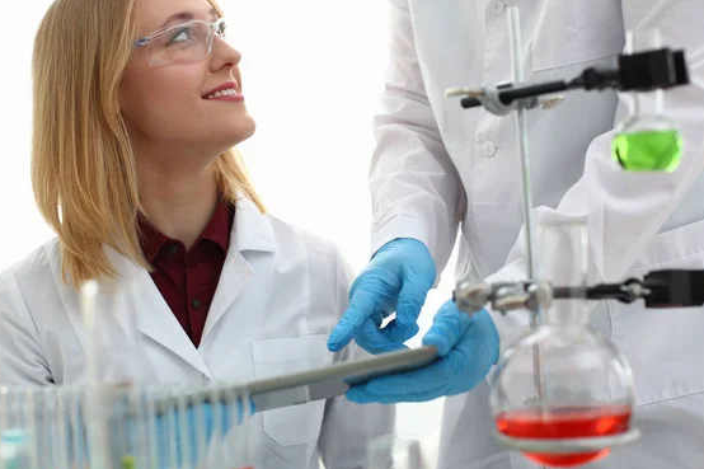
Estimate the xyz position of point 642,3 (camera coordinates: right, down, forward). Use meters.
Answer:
(0.44, -0.35, 1.52)

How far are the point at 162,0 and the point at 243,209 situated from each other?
17.3 inches

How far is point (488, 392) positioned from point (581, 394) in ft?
2.48

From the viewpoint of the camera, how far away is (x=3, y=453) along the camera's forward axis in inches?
40.2

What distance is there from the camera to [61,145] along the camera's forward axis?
1982 mm

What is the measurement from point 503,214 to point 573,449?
83 centimetres

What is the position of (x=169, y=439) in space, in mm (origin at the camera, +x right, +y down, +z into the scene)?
(-188, 211, 1044)

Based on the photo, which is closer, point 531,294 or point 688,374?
point 531,294

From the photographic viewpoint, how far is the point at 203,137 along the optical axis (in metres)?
1.89

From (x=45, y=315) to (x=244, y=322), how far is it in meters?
0.37

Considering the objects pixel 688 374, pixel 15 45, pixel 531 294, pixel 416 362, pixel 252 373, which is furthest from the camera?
pixel 15 45

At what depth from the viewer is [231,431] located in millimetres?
1089

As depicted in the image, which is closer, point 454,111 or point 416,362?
point 416,362

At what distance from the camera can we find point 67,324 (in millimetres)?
1874

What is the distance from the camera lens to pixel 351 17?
11.1 ft

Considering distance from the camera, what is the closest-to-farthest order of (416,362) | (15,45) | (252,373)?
1. (416,362)
2. (252,373)
3. (15,45)

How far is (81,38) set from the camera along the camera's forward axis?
1977 mm

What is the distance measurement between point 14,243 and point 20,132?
1.20 ft

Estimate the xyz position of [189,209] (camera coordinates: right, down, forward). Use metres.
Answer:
(-0.32, -0.05, 2.01)

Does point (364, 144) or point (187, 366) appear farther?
point (364, 144)

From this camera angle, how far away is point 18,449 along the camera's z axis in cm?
102

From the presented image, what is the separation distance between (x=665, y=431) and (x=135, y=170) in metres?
1.09

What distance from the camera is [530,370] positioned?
3.37 feet
